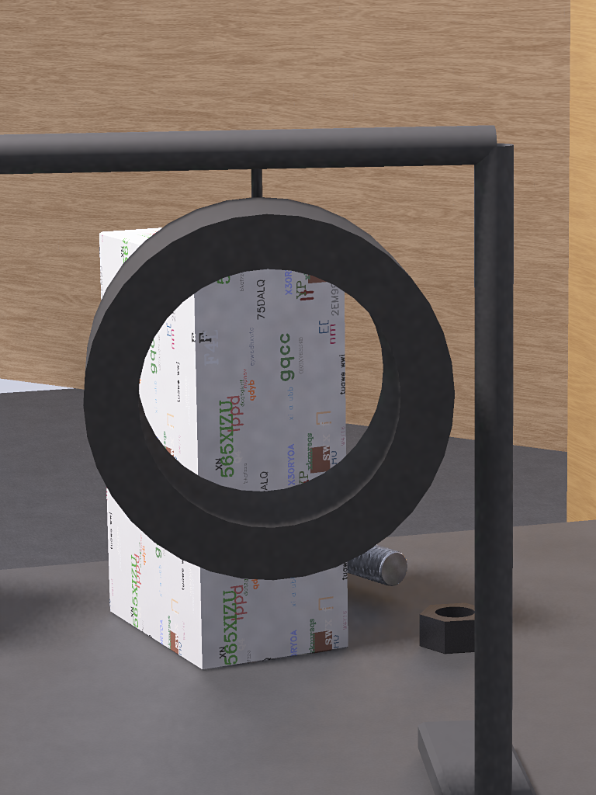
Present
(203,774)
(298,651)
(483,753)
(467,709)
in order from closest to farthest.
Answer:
(483,753)
(203,774)
(467,709)
(298,651)

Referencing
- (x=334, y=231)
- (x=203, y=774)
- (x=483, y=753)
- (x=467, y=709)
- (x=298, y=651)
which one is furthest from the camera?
(x=298, y=651)

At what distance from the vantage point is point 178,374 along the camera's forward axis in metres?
0.950

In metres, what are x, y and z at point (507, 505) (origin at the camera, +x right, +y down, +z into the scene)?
(0.065, 0.034, 0.755)

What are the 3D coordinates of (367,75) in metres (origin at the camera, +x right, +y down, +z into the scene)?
(0.142, -0.659, 4.959)

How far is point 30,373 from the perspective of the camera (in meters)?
5.660

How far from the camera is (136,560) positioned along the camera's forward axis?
1.009 metres

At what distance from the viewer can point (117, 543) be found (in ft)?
3.367

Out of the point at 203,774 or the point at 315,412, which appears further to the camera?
the point at 315,412

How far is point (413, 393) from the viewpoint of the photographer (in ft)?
2.304

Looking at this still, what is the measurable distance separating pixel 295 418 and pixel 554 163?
150.89 inches

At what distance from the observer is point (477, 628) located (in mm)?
764

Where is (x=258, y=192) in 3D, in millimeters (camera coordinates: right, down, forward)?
(-12, -62, 735)

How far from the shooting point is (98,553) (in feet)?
13.326

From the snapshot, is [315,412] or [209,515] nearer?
[209,515]

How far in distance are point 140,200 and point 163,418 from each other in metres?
4.440

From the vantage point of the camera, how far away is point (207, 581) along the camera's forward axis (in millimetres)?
951

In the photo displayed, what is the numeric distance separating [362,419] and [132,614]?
4.090 meters

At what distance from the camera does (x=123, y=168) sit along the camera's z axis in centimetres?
72.8

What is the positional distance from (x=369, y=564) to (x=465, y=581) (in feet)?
0.165

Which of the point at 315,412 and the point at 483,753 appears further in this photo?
the point at 315,412

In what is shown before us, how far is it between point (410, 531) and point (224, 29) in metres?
1.453

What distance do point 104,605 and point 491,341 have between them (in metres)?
0.358
